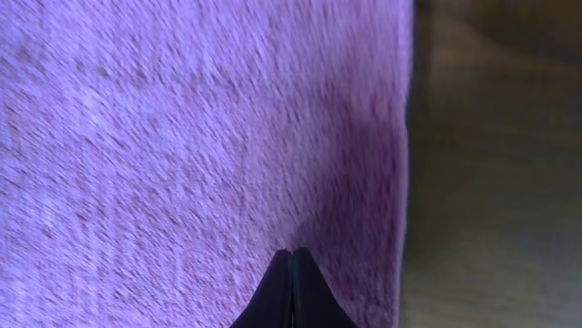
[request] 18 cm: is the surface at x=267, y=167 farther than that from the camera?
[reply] no
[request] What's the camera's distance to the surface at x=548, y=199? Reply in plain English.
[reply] Roughly 9.2 cm from the viewpoint.
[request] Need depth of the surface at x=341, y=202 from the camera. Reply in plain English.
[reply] That's 10.1 cm.
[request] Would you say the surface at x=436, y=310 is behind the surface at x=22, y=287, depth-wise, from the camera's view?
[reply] no
